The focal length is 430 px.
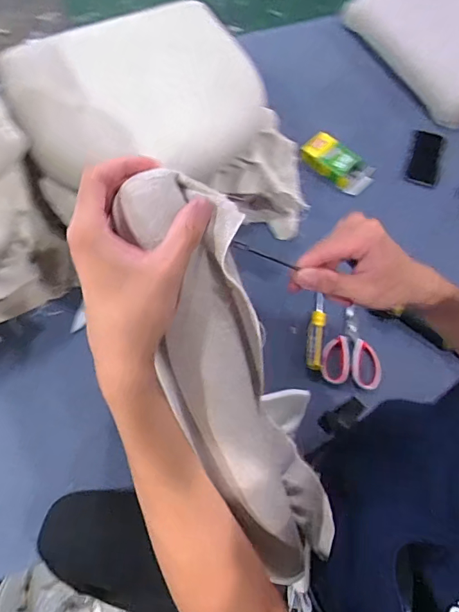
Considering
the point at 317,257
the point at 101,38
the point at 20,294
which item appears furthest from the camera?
the point at 101,38

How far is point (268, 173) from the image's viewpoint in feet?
2.663

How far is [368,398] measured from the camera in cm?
78.1

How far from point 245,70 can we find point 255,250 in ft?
1.159

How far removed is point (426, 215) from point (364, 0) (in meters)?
0.626

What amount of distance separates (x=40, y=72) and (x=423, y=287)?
31.04 inches

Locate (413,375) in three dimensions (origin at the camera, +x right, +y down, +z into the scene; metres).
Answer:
(0.333, 0.125, 0.786)

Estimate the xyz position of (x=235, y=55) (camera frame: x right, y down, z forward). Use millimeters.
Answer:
(12, -493, 853)

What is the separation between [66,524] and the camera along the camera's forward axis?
62.7cm

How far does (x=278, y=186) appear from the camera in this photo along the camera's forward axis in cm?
82.8

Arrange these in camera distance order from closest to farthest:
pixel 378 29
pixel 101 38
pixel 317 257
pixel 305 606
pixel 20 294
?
pixel 317 257, pixel 305 606, pixel 20 294, pixel 101 38, pixel 378 29

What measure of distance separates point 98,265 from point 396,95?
1114 millimetres

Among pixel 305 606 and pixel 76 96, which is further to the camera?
pixel 76 96

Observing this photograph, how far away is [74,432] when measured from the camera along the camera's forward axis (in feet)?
2.402

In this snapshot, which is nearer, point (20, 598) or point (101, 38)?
point (101, 38)

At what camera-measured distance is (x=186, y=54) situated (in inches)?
31.30

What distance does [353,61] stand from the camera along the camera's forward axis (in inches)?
44.03

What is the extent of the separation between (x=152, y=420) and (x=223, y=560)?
0.398ft

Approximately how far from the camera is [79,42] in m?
0.840

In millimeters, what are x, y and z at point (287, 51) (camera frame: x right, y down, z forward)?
(147, -650, 1108)

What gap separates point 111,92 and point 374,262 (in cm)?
62.3

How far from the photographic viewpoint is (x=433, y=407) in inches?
21.74
